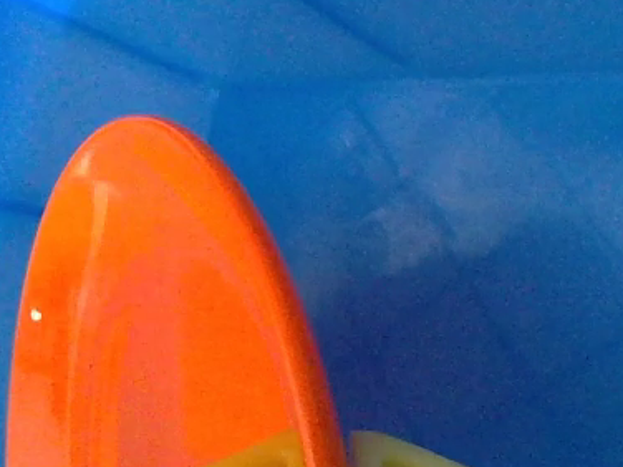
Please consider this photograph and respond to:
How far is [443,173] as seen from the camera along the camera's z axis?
183 mm

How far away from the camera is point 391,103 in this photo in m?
0.196

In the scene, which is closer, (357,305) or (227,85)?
(357,305)

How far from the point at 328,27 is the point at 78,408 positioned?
118 mm

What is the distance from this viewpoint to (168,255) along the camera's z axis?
0.140 meters

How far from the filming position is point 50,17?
201 millimetres

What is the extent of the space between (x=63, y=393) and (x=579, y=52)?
6.09 inches

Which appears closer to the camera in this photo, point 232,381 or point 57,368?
point 232,381

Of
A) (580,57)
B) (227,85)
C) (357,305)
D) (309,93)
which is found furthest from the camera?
(227,85)

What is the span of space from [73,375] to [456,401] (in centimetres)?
10.1

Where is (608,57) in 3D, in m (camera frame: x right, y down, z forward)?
(0.068, -0.040, 0.146)

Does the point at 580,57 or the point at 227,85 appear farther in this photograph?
the point at 227,85

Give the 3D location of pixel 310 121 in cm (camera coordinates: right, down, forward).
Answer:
(0.0, -3.7, 21.6)

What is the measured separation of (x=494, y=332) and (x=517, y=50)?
7.1 cm

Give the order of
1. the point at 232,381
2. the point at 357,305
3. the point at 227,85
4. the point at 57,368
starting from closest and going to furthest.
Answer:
1. the point at 232,381
2. the point at 57,368
3. the point at 357,305
4. the point at 227,85

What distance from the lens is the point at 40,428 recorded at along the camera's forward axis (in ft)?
0.580

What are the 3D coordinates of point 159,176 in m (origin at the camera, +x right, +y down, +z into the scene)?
(-0.029, -0.011, 0.124)

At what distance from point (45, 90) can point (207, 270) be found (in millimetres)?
114

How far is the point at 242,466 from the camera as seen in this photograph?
0.259 feet

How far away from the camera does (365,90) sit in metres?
0.203

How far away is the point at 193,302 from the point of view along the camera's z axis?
0.448 feet

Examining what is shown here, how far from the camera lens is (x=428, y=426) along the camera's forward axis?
0.577 feet

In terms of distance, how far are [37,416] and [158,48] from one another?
4.72 inches
